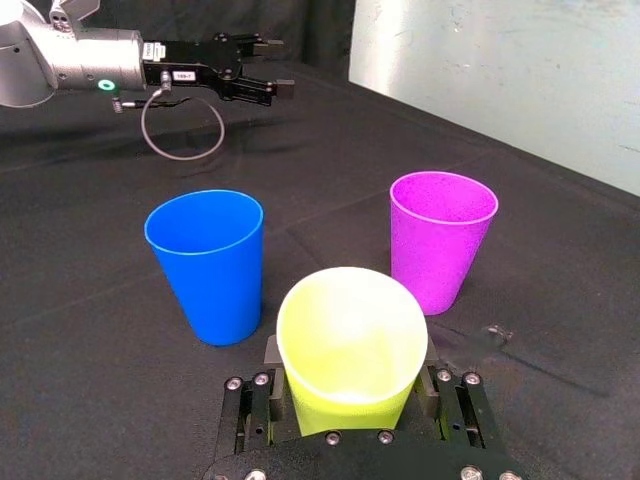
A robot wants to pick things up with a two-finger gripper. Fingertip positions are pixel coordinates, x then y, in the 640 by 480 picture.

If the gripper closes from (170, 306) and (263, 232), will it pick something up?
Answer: Yes

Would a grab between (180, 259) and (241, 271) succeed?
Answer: No

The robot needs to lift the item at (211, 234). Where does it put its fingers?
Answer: [[137, 276], [284, 246]]

